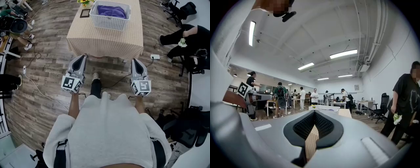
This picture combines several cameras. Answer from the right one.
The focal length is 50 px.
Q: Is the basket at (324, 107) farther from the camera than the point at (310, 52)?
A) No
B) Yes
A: A) No
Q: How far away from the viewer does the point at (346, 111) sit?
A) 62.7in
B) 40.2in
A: B) 40.2in
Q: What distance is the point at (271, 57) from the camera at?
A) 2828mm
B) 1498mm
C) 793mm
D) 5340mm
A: A) 2828mm
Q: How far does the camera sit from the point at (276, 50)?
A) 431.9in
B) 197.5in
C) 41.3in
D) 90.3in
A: D) 90.3in
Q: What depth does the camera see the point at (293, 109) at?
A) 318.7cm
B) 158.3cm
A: A) 318.7cm
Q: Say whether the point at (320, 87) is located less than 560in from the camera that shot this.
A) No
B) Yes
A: B) Yes
